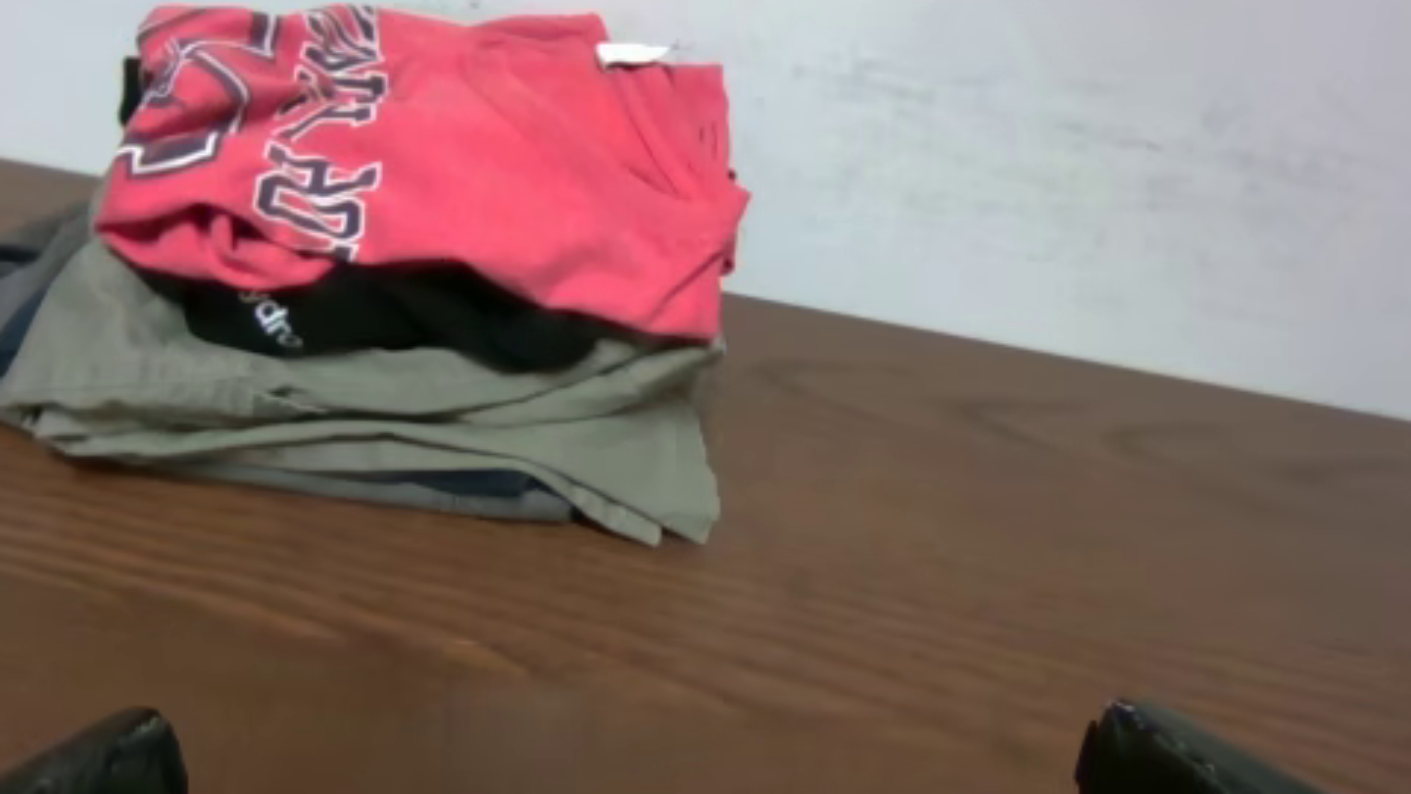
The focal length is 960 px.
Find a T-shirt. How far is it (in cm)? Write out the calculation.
Position in the image: (357, 133)
Endpoints: (129, 121), (740, 187)
Size in pixels = √((740 − 129)² + (187 − 121)²) = 615 px
Actual size ≈ 23.1 cm
Distance from the camera = focal length × actual size / size in pixels = 960 × 23.1 / 615 = 36.1 cm
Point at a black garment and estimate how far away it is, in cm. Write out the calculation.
Position in the image: (389, 307)
Endpoints: (167, 295), (613, 326)
Size in pixels = √((613 − 167)² + (326 − 295)²) = 447 px
Actual size ≈ 16.8 cm
Distance from the camera = focal length × actual size / size in pixels = 960 × 16.8 / 447 = 36.1 cm
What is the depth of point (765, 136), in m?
0.585
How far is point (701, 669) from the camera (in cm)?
34.0
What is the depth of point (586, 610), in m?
0.357
